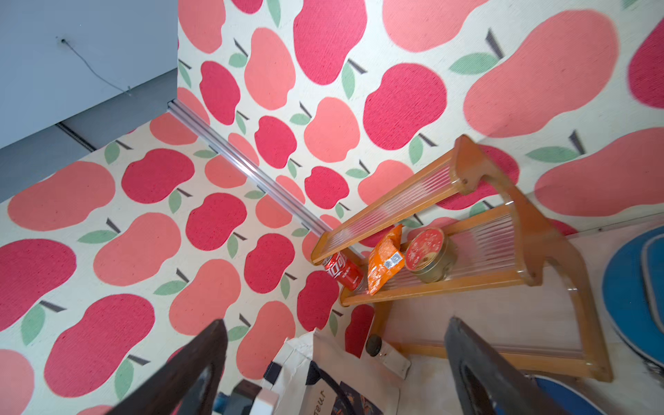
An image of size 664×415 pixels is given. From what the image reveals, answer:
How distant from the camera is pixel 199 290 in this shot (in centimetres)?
65.6

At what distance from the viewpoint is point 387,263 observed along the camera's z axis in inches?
21.62

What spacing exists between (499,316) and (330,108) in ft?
1.799

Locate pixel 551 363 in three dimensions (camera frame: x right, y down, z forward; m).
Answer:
(0.324, 0.226, 0.345)

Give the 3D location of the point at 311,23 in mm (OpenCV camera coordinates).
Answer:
(-42, -324, 454)

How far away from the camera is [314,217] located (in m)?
0.876

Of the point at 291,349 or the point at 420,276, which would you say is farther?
the point at 291,349

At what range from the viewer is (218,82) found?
688 mm

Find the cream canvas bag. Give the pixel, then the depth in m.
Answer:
(323, 366), 0.461 m

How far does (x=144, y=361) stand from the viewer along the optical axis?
1.803ft

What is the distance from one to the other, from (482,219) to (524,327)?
0.191m

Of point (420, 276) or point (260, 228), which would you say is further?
point (260, 228)

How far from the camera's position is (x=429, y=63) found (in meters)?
0.406

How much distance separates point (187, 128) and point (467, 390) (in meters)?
0.972

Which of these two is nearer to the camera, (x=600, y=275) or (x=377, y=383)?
(x=600, y=275)

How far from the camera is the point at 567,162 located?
39.8cm

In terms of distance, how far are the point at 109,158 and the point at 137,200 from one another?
0.146m

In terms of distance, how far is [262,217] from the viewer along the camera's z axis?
82.3 cm
